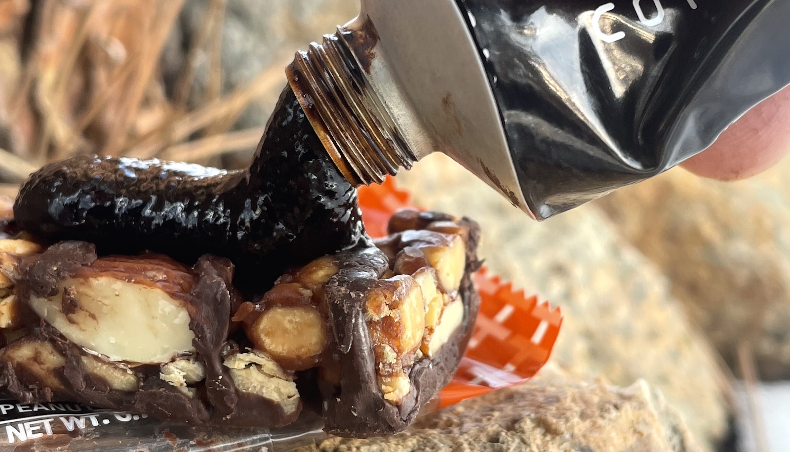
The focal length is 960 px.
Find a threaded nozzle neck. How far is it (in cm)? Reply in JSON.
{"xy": [347, 110], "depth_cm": 8.5}
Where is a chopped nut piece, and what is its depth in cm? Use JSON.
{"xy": [123, 309], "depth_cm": 8.9}
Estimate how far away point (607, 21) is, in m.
0.08
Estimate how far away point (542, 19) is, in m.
0.08
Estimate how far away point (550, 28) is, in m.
0.08
